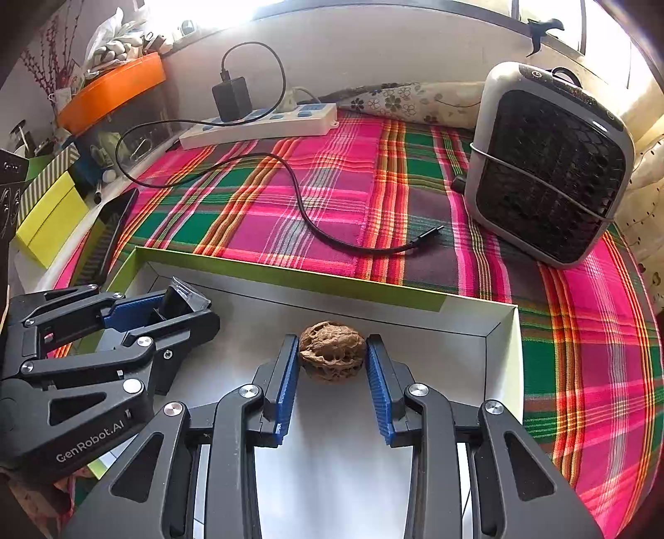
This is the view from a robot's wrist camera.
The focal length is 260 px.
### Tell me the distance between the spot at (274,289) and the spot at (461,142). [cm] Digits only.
30.5

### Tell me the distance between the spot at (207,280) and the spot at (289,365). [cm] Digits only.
9.1

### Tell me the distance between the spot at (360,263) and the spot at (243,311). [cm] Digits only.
7.9

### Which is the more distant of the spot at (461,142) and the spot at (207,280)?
spot at (461,142)

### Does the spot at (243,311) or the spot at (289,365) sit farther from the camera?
spot at (243,311)

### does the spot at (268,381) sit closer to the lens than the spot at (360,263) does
yes

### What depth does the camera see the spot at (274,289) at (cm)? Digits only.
13.8

